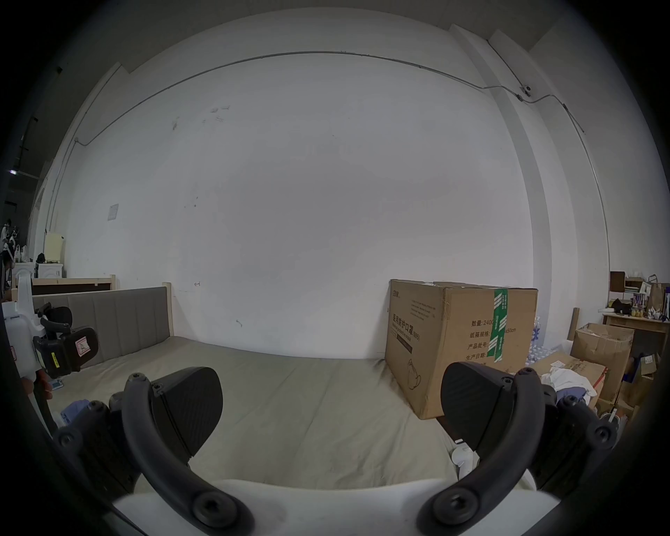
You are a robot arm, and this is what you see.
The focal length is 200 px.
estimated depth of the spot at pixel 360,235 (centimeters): 116.0
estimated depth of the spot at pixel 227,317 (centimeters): 113.9
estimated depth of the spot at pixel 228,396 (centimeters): 61.2
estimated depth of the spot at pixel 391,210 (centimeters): 116.3
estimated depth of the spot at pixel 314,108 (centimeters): 117.2
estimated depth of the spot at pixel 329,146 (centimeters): 116.7
